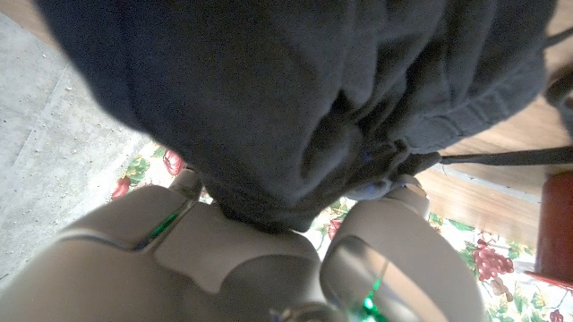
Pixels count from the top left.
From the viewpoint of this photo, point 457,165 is 20.7 cm away.
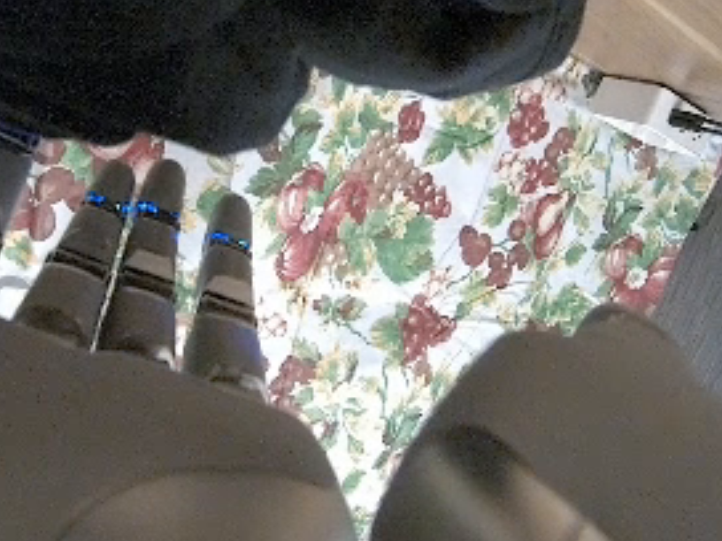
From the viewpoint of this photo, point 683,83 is 70.1 cm away.
